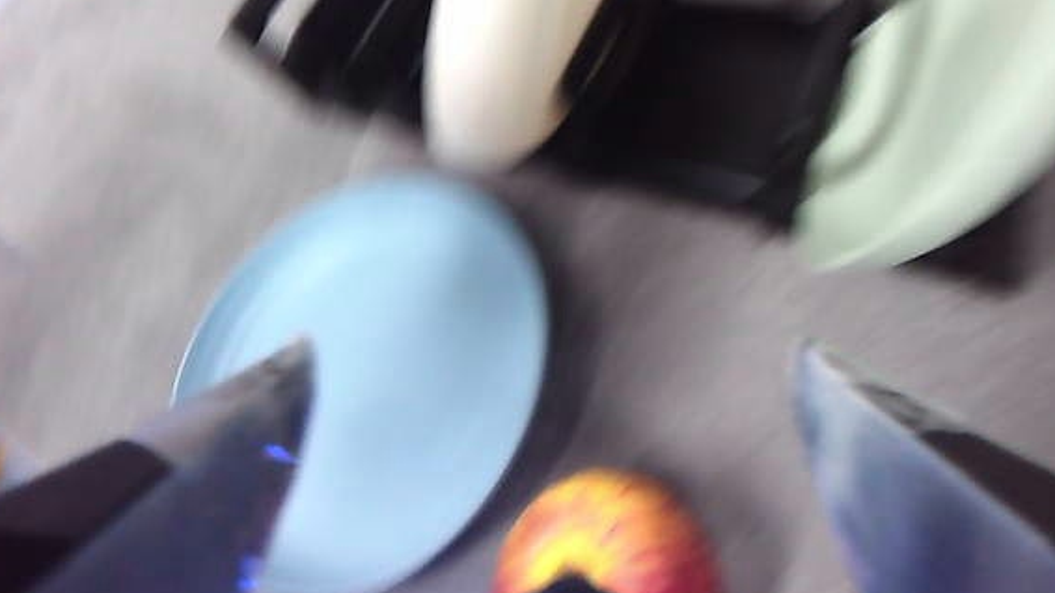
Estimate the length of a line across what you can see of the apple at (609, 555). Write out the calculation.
Actual size ≈ 7.0 cm
Edge pixels: (508, 538), (717, 575)
Size in the image = sqrt((717 - 508)^2 + (575 - 538)^2) = 212 px
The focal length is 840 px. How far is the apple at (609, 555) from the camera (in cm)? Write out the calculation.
Depth = focal length * actual size / size in the image = 840 * 7.0 / 212 = 27.7 cm
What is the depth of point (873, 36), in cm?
36.0
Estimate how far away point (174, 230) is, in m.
0.518
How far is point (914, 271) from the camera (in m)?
0.335
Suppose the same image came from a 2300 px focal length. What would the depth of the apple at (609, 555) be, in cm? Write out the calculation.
Depth = focal length * actual size / size in the image = 2300 * 7.0 / 212 = 75.9 cm
